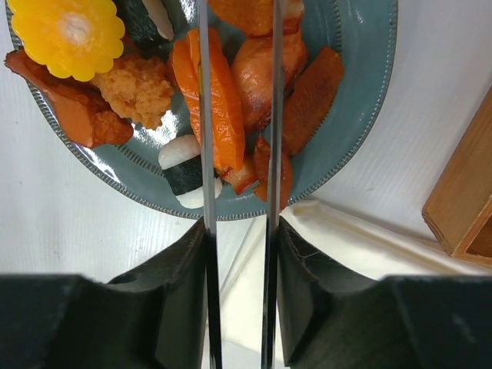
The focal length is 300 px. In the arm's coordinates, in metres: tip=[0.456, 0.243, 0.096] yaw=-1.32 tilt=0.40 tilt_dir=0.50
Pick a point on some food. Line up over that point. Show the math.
Food: at (137, 90)
Where the gripper would land: (250, 173)
Error right in the image ≈ -0.062 m
Error up in the image ≈ 0.053 m
Image right, in the arm's axes = (cos(yaw), sin(yaw)) = (cos(-1.32), sin(-1.32)) = (0.248, -0.969)
Image up, in the arm's axes = (-sin(yaw), cos(yaw)) = (0.969, 0.248)
Move = error right × image right + error up × image up = -0.062 × (0.248, -0.969) + 0.053 × (0.969, 0.248) = (0.036, 0.073) m
Target = tip + move = (0.456, 0.243) + (0.036, 0.073) = (0.492, 0.316) m
Length of the move = √(0.036² + 0.073²) = 0.081 m
Lined up before the move (within 0.02 m)? 0.081 ≥ 0.02, so no
